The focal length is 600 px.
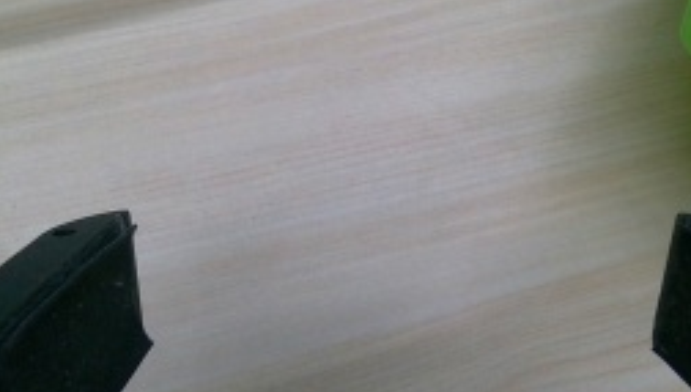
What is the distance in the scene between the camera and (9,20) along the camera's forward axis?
17.7 centimetres

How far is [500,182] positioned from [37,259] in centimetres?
12.7

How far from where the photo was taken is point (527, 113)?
18.2 cm

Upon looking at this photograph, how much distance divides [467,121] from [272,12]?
68mm

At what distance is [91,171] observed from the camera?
16.1 cm

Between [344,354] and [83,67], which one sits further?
[83,67]

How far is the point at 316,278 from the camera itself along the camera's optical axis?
15.4 cm

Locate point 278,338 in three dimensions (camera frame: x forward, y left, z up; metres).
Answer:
(0.147, 0.017, -0.036)

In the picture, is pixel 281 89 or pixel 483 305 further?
pixel 281 89

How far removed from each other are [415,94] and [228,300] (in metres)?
0.082

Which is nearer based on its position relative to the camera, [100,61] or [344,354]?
[344,354]

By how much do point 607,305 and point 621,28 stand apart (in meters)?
0.097

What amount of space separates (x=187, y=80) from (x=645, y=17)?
0.152m

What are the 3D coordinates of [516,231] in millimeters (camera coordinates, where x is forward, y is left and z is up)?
(165, -48, -10)

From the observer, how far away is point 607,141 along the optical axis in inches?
7.12

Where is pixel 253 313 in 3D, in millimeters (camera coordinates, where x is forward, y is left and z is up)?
(149, 23, -30)

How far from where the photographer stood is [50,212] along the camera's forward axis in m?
0.155

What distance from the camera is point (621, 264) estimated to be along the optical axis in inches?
6.46

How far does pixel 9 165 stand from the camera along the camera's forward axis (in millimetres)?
159

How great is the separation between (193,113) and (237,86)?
0.015 metres

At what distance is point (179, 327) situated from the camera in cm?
14.6
